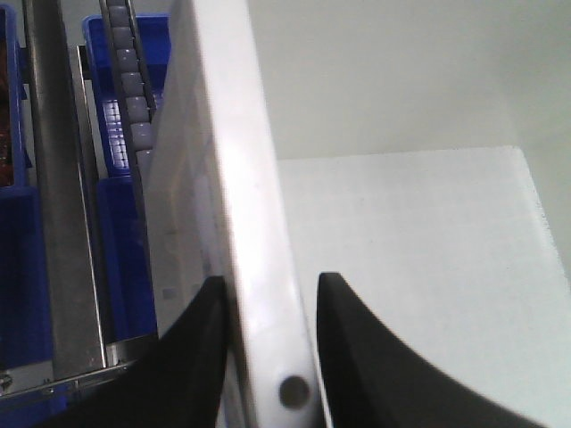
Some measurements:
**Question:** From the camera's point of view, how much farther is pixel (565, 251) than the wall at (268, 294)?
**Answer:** approximately 30.8 cm

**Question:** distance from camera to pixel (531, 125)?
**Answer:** approximately 40.5 cm

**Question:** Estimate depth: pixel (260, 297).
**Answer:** approximately 10.0 cm

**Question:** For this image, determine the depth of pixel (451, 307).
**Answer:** approximately 36.4 cm

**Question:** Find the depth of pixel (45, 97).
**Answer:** approximately 45.7 cm

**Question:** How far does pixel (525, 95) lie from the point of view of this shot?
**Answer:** approximately 35.0 cm

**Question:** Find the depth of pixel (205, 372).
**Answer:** approximately 7.9 cm

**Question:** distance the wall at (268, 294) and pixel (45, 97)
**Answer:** approximately 44.5 cm

